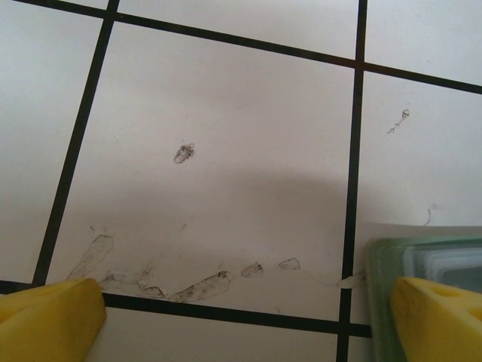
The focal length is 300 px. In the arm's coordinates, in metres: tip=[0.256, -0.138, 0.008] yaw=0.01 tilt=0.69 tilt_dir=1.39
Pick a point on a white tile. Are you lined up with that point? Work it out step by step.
White tile: at (47, 44)
Where the gripper would land if lowered straight down: (241, 289)
Offset right in the image ≈ -0.071 m
Offset up in the image ≈ 0.086 m
Image right, in the arm's axes = (cos(yaw), sin(yaw)) = (cos(0.01), sin(0.01)) = (1.000, 0.010)
Image up, in the arm's axes = (-sin(yaw), cos(yaw)) = (-0.010, 1.000)
Move = offset right × image right + offset up × image up = -0.071 × (1.000, 0.010) + 0.086 × (-0.010, 1.000) = (-0.072, 0.085) m
New position = tip + move = (0.256, -0.138) + (-0.072, 0.085) = (0.184, -0.053) m
Distance to move = √((-0.072)² + 0.085²) = 0.111 m
Lined up (within 0.02 m)? 0.111 ≥ 0.02, so no
